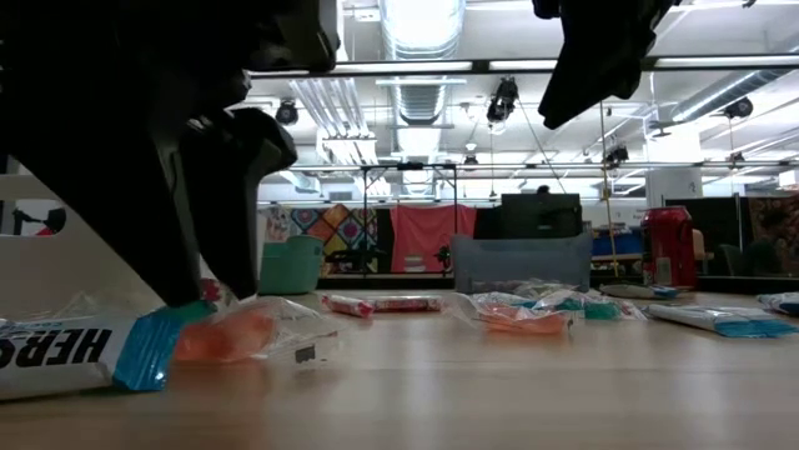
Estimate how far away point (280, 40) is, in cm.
17.1
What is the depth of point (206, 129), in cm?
19.8
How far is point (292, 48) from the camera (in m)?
0.18
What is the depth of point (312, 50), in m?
0.18
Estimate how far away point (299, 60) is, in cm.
18.7
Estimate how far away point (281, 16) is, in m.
0.15
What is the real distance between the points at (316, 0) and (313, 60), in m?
0.04
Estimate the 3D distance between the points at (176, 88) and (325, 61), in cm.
7.7
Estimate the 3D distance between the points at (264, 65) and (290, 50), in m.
0.02
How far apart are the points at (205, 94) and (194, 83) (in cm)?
4.2
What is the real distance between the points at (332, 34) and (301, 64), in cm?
2.3
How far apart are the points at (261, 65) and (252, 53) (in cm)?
1.1
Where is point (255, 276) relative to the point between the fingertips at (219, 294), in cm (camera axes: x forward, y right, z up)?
2.5, 0.5, 0.4
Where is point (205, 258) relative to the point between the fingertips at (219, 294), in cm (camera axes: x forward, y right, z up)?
2.5, -1.7, 1.2
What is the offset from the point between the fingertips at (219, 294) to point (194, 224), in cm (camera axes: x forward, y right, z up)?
2.9, -2.5, 2.7
